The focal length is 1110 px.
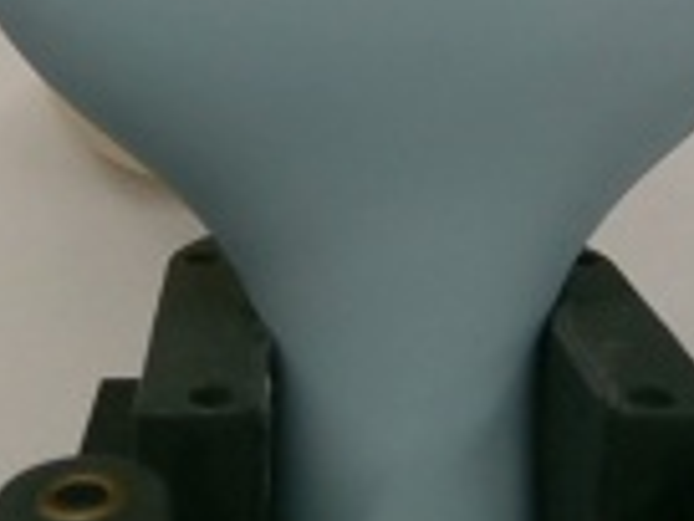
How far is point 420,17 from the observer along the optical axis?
0.07m

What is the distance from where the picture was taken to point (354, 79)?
0.07 metres

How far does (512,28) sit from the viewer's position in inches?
2.72

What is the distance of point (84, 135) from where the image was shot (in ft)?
0.95

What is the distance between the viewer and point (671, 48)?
0.240 ft

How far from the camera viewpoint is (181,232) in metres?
0.27

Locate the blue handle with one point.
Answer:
(400, 498)

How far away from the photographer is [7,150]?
29.0 centimetres
